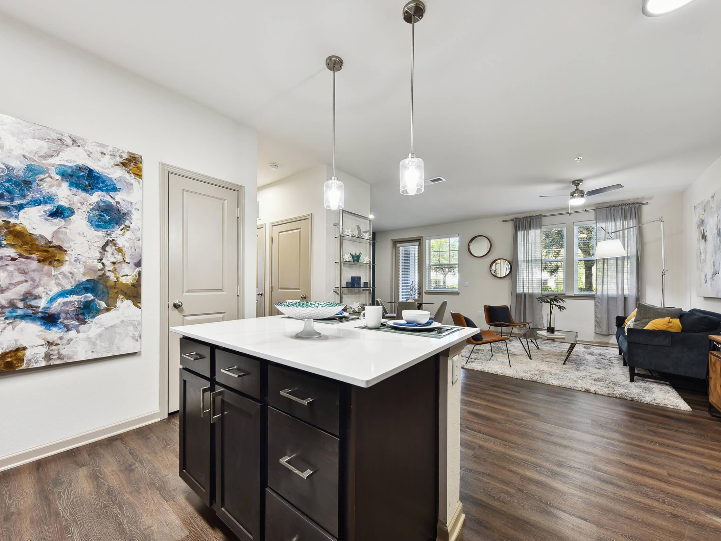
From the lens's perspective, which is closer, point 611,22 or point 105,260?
point 611,22

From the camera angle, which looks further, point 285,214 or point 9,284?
point 285,214

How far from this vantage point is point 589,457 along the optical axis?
2020mm

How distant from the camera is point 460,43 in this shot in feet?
6.48

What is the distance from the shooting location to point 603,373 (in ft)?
12.4

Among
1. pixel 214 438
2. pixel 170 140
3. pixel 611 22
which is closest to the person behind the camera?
pixel 214 438

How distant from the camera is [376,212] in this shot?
21.7ft

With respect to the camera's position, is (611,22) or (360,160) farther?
(360,160)

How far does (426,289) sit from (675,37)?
6535 millimetres

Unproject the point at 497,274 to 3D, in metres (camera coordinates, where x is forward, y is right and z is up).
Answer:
(6.97, 3.09, -0.08)

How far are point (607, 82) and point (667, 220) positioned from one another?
175 inches

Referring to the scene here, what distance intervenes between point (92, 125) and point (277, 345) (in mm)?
2242

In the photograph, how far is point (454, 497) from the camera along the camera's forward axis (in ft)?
4.63

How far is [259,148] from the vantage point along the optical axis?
3.65m

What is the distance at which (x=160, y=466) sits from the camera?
1.88 m

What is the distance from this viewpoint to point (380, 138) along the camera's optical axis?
331 centimetres

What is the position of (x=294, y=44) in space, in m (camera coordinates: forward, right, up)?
(2.02, -0.43, 1.49)

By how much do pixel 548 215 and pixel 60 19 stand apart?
285 inches

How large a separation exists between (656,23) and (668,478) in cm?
265

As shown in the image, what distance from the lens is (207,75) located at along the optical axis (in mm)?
2359

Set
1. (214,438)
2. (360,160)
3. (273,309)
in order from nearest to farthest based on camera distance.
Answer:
(214,438)
(360,160)
(273,309)

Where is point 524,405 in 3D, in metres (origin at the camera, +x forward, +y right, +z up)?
(2.87, 1.52, -1.26)

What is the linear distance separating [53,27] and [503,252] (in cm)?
725
